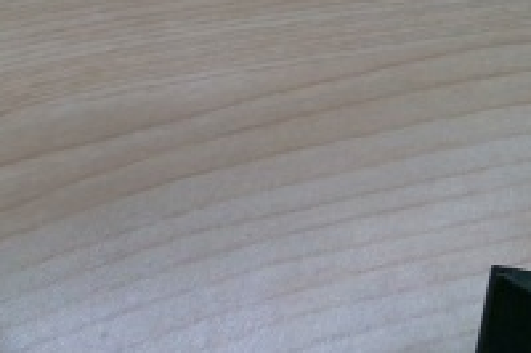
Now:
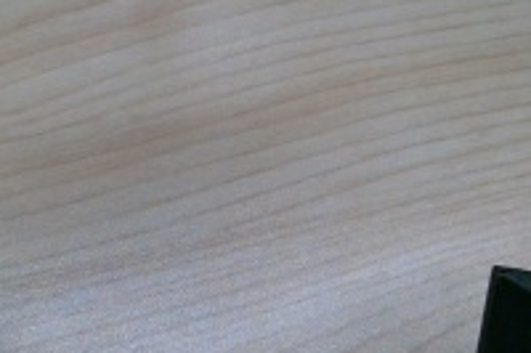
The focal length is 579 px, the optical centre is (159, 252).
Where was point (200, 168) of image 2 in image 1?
out of view
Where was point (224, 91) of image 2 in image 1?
[107, 311]
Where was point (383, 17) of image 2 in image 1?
[323, 192]
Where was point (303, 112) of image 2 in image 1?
[206, 343]
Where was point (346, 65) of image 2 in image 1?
[268, 267]
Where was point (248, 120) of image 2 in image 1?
out of view
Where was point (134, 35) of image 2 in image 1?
[6, 225]
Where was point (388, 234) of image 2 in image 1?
out of view
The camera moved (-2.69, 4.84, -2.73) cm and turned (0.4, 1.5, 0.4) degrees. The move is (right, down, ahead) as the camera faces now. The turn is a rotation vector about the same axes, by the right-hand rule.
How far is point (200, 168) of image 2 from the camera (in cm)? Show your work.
Same point in image 1: out of view, so can't triangulate
Depth ≈ 12.2 cm
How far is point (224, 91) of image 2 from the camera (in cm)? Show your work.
Same point in image 1: (107, 311)
Lens distortion: small
Corrected for the turn = (107, 311) rotated by (-0.4, -1.5, -0.4) degrees = (92, 316)
Parallax in y = 316 - 91 = 225 px
Pixels from centre = 316 - 252 = 64 px
Depth = (focal length * move down - pixels from centre * move ahead) / parallax = (579 * 4.84 - 64 * (-2.73)) / 225 = (2802.36 - (-174.72)) / 225 = 2977.08 / 225 = 13.2 cm
